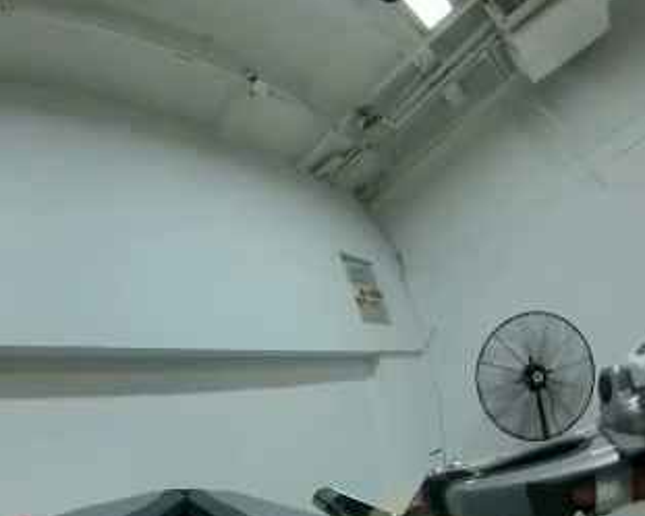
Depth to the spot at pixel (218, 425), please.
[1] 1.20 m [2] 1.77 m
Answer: [1]
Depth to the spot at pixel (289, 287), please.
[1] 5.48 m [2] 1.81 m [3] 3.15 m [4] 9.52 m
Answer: [2]
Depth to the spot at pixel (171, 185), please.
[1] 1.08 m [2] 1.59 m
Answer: [2]
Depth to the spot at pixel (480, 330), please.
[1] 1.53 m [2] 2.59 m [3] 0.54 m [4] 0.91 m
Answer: [2]
